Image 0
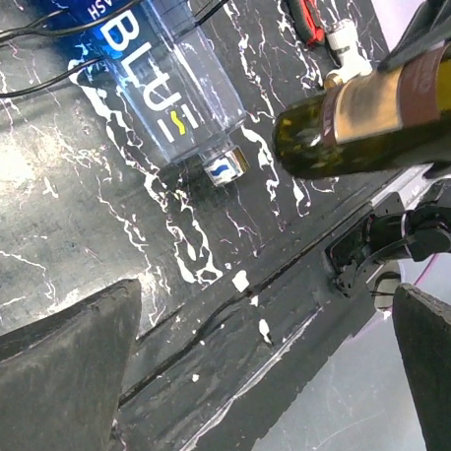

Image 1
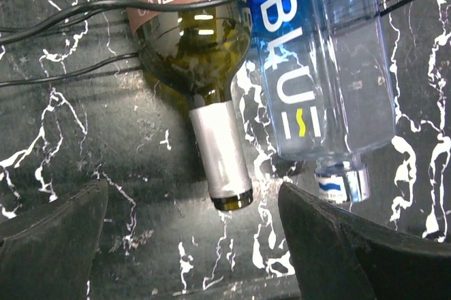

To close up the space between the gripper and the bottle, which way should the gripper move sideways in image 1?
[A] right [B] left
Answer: [A]
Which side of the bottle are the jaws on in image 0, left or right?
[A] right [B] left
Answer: [B]
